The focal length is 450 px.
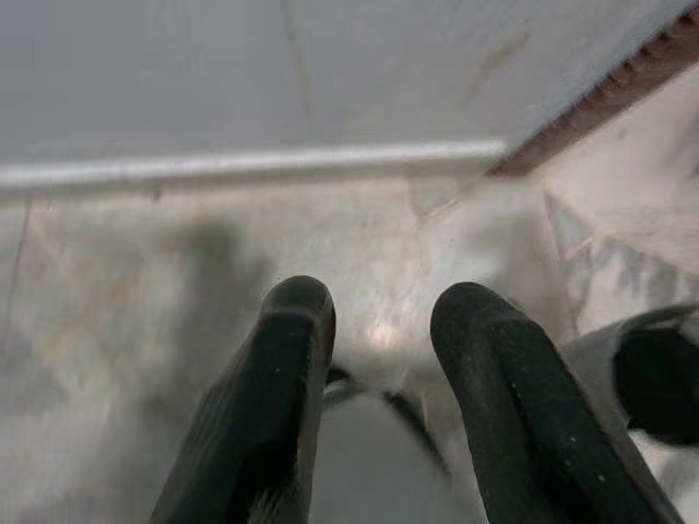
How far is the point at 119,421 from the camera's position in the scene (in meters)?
0.62

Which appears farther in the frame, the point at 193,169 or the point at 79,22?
the point at 193,169

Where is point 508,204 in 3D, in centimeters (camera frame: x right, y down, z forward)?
(24.8, -9.1, 70.3)

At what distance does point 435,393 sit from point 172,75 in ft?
1.76

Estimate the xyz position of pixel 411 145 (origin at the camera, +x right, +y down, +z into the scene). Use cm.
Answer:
(8.0, -15.7, 60.0)

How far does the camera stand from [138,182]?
602 mm

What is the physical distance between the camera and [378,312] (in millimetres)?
670

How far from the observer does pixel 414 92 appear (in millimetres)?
448

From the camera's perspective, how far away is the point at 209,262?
2.150 ft

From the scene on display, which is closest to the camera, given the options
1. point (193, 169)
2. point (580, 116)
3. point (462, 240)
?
point (580, 116)

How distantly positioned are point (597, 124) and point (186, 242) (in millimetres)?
563

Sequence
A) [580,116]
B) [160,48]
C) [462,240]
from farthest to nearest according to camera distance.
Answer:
[462,240]
[580,116]
[160,48]

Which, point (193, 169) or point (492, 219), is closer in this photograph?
point (193, 169)

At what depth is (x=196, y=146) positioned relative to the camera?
20.69 inches

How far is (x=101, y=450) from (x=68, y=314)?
0.20 meters

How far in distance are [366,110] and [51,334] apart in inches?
21.11

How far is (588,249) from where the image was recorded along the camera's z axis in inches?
28.04

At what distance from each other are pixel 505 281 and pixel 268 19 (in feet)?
1.71

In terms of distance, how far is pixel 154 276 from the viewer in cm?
64.7

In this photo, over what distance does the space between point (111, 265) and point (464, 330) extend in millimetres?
670

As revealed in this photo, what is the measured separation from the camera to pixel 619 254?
718 millimetres

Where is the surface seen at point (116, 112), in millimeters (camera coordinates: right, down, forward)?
(-229, -145, 431)

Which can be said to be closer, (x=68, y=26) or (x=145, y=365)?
(x=68, y=26)
